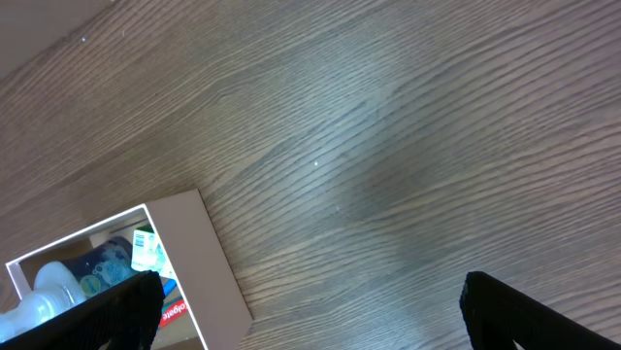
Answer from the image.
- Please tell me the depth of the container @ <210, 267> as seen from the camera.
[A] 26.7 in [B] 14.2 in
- [B] 14.2 in
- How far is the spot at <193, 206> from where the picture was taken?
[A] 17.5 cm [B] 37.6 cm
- [B] 37.6 cm
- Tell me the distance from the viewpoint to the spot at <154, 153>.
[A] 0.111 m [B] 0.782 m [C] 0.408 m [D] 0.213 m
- [C] 0.408 m
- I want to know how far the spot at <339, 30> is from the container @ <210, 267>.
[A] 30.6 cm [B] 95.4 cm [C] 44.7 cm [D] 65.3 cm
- [A] 30.6 cm
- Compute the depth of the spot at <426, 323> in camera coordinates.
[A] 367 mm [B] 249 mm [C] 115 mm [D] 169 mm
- [A] 367 mm
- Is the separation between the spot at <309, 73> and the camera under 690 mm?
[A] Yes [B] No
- [A] Yes
